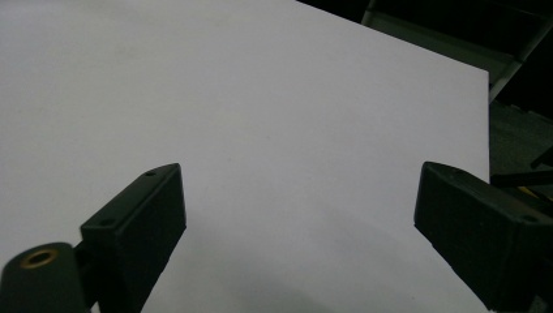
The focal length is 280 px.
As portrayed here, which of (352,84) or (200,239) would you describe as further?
(352,84)

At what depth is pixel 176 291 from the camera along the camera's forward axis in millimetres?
120

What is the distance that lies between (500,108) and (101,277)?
2658mm

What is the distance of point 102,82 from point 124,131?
59 mm

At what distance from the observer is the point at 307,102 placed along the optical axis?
0.24 m

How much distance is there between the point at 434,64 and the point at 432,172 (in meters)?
0.34

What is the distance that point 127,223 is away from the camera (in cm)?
6.3

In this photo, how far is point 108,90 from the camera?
204 millimetres

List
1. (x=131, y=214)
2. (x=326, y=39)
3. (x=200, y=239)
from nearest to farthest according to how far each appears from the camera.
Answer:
(x=131, y=214) → (x=200, y=239) → (x=326, y=39)

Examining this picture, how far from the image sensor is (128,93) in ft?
0.68

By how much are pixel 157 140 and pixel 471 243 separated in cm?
16.8

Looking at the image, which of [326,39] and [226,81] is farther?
[326,39]

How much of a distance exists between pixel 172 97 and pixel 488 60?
6.282 ft

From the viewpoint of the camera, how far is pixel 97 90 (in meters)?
0.20

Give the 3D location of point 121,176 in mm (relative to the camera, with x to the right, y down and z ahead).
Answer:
(-85, 11, 155)

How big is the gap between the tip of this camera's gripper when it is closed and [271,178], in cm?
6.3

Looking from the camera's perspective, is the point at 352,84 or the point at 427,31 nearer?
the point at 352,84

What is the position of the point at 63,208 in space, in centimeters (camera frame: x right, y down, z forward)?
(-10.3, 2.5, 13.6)

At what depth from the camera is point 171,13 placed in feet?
1.05

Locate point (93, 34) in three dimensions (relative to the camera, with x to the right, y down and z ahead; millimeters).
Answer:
(-166, -111, 256)

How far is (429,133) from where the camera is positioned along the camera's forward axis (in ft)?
0.79

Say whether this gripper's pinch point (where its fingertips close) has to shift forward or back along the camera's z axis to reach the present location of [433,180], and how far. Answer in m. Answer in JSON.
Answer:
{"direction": "back", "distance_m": 0.025}

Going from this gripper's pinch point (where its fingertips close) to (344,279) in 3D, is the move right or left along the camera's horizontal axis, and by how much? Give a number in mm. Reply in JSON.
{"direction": "right", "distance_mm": 25}

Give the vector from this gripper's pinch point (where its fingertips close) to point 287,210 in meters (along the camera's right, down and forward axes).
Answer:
(-0.002, 0.024, 0.047)

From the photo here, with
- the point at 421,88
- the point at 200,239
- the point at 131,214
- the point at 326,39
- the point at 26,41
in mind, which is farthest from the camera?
the point at 326,39

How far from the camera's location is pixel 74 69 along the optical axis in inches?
8.42

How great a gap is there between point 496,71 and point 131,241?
2003 mm
